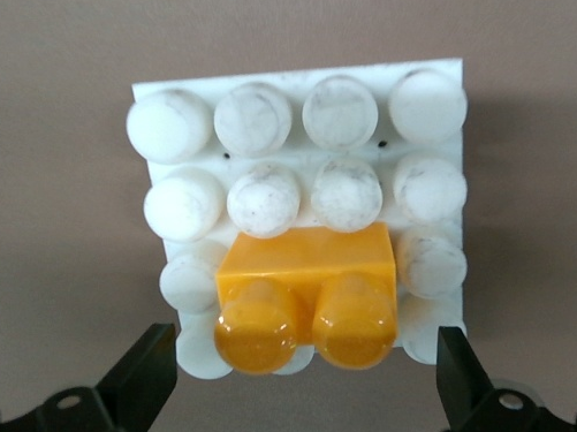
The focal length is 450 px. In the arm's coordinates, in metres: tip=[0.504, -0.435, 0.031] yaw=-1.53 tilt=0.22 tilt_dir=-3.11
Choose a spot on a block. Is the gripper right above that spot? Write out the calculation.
Block: at (306, 293)
Where the gripper would land: (308, 336)
Offset right in the picture ≈ 0.000 m
Offset up in the picture ≈ 0.021 m
Picture right, in the arm's axes = (cos(yaw), sin(yaw)) = (cos(-1.53), sin(-1.53)) = (0.041, -0.999)
Picture up, in the arm's axes = (-sin(yaw), cos(yaw)) = (0.999, 0.041)
Move = offset right × picture right + offset up × picture up = 0.000 × (0.041, -0.999) + 0.021 × (0.999, 0.041) = (0.021, 0.001) m
New position = tip + move = (0.504, -0.435) + (0.021, 0.001) = (0.525, -0.434) m
Distance to move = √(0.021² + 0.001²) = 0.021 m
Lined up (within 0.02 m)? 0.021 ≥ 0.02, so no
